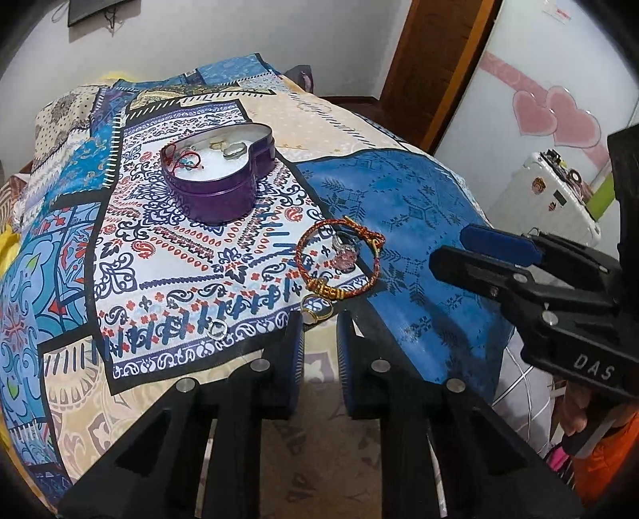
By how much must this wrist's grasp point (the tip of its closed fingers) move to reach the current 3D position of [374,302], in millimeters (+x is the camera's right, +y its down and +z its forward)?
(32, -8, 10)

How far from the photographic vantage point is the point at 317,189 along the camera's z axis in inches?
7.65

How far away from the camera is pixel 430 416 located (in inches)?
2.38

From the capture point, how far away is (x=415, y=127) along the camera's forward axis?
163.3 centimetres

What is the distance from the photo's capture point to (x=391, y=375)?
0.073m

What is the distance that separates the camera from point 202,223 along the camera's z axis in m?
0.162

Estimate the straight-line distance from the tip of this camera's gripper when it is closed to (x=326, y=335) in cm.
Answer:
1.0

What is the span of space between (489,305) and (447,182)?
15.0 centimetres

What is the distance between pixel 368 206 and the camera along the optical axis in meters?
0.190

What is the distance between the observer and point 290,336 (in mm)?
98

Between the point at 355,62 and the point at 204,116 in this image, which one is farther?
the point at 355,62

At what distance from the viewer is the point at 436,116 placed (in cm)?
96.7

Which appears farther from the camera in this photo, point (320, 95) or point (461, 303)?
point (320, 95)

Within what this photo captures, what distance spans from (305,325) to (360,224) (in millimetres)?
88

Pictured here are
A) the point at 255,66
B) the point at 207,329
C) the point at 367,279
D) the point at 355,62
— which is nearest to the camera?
the point at 207,329

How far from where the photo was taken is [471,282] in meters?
0.095

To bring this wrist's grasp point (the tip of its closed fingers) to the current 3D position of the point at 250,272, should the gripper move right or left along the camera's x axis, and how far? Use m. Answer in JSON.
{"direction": "left", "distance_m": 0.040}

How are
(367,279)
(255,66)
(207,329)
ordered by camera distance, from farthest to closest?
(255,66)
(367,279)
(207,329)

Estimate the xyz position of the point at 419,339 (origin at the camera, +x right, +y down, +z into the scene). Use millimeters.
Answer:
(58, 48, 130)

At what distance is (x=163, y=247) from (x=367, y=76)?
7.487 ft

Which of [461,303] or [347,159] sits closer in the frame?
[461,303]

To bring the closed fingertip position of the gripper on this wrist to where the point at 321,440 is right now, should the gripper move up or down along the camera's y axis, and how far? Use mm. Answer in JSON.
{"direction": "down", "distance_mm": 44}

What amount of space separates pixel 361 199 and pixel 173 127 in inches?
9.79

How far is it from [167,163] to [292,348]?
17.8cm

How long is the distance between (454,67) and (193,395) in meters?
1.930

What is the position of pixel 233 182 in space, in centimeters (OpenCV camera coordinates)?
(-5.5, -4.8, 14.4)

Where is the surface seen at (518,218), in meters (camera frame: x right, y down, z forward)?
(0.650, -0.126, 0.600)
